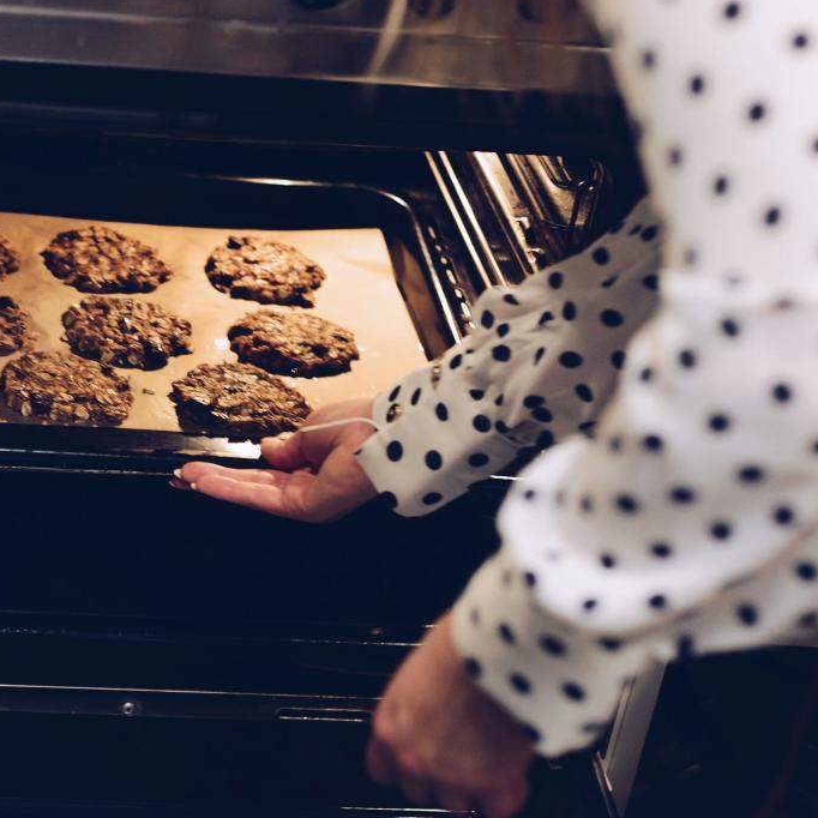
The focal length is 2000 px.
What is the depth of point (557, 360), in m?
1.034
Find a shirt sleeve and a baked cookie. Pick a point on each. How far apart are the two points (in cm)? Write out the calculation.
Shirt sleeve: at (517, 372), depth ≈ 105.4 cm
Baked cookie: at (236, 401), depth ≈ 137.5 cm
Offset in the image plane ≈ 14.9 cm
Depth offset = 137.5 - 105.4 = 32.1 cm
Straight-line distance = √(offset in the image plane² + depth offset²) = √(14.9² + 32.1²) = 35.4 cm
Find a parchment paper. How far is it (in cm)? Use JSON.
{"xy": [185, 298], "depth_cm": 150.0}
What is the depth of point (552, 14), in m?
1.066
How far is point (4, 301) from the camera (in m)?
1.443
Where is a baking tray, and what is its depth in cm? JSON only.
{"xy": [114, 209], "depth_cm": 153.6}
